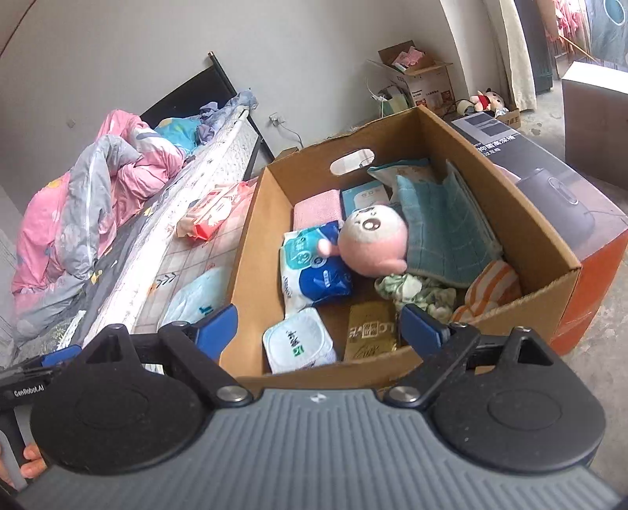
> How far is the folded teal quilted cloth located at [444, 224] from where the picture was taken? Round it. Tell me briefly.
Maybe 35 cm.
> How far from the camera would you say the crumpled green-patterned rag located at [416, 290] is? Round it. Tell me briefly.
It's about 26 cm away.
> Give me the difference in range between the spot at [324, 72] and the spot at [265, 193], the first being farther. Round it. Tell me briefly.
135 cm, approximately.
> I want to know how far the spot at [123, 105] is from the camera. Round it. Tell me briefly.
About 180 cm from the camera.
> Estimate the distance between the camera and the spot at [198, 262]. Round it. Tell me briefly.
61 cm from the camera.
